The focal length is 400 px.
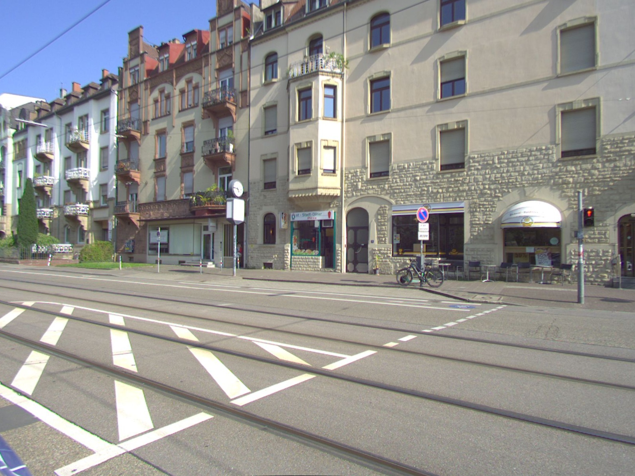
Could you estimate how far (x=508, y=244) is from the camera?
726 inches

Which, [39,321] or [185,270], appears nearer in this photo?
[39,321]

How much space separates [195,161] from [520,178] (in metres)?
21.8

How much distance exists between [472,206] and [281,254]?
11.4m

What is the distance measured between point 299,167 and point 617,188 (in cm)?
1472

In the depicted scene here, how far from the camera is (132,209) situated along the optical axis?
36.6m

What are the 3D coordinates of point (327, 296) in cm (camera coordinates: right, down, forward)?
(35, 203, 1421)

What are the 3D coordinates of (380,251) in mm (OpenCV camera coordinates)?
(3320, 689, 21114)

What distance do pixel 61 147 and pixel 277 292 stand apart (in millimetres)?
39317

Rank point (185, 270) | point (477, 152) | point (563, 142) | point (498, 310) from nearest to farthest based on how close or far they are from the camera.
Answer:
point (498, 310), point (563, 142), point (477, 152), point (185, 270)

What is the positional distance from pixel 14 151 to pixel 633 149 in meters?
61.5

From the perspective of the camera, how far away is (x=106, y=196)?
36.5 meters

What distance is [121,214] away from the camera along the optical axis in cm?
3477

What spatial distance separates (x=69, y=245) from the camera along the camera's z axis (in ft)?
132

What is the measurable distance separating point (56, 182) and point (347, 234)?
36.2m

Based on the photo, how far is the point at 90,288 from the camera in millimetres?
14143

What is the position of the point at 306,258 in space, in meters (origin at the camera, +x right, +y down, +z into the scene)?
(-0.66, 1.21, 23.56)

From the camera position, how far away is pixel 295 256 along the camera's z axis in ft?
79.0

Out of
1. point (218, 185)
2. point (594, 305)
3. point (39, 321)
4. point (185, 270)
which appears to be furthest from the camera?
point (218, 185)

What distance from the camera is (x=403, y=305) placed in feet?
38.4

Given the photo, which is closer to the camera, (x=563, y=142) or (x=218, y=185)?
(x=563, y=142)

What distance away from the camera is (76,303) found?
33.2 feet

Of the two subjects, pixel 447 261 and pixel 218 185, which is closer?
pixel 447 261
